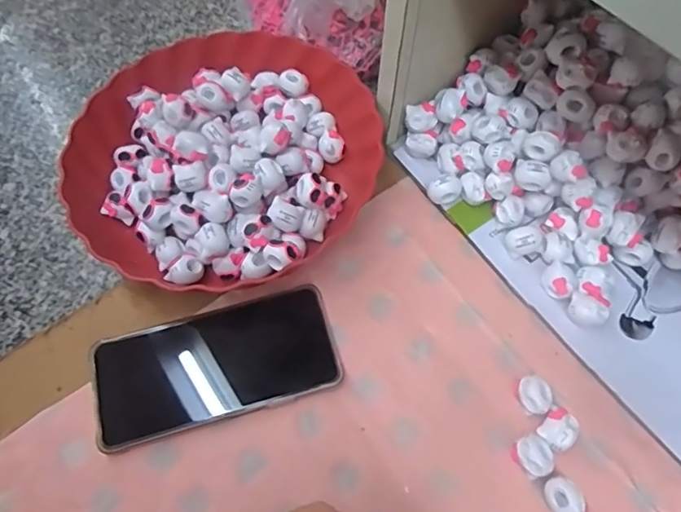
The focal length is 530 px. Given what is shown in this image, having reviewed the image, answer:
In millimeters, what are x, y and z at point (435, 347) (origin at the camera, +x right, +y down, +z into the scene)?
(68, 66, 382)

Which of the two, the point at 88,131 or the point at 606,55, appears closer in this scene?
the point at 606,55

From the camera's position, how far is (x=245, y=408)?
1.169ft

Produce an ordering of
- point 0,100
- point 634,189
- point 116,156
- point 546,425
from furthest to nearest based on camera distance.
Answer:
point 0,100 > point 116,156 > point 634,189 > point 546,425

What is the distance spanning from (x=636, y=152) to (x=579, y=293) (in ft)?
0.337

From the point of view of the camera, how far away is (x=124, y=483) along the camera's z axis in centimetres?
33.6

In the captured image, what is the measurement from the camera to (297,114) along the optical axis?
1.436 ft

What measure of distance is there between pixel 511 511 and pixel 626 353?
0.134 meters

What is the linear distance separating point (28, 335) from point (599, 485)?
1.330 ft

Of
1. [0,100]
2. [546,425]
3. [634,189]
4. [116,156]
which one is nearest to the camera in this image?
[546,425]

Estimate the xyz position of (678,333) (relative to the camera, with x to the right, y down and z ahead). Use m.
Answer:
(0.238, 0.054, 0.375)

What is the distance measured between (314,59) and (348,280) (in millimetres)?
198

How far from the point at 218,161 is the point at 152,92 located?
0.101m

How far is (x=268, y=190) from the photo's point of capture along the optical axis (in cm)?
39.8

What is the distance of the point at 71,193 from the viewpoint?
39.2 centimetres

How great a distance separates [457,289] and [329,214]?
0.113 meters

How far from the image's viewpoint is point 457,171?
41.1 cm

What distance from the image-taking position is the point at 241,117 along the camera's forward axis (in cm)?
45.4

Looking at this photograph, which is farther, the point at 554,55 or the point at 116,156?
the point at 116,156

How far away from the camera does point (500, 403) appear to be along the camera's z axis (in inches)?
14.17

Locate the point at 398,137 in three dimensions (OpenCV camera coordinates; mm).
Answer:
(48, -98, 441)

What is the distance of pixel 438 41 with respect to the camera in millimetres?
378

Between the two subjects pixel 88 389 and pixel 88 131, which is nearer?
pixel 88 389
